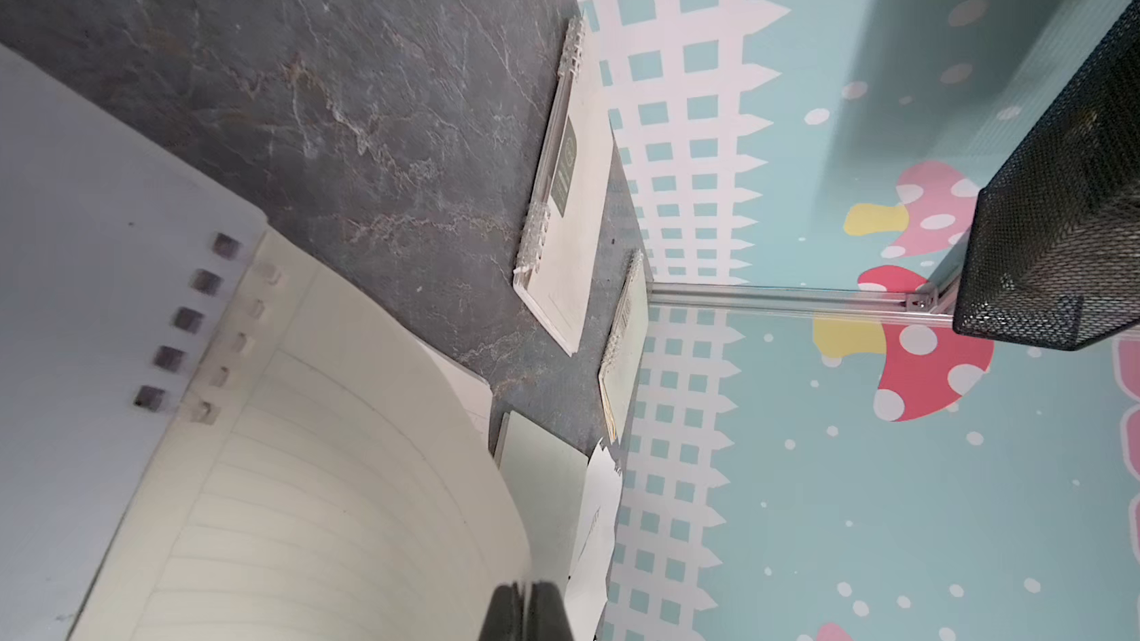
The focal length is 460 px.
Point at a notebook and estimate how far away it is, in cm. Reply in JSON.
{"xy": [564, 214], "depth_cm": 34.3}
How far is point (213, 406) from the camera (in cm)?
13.7
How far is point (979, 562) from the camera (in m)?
0.616
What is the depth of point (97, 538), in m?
0.115
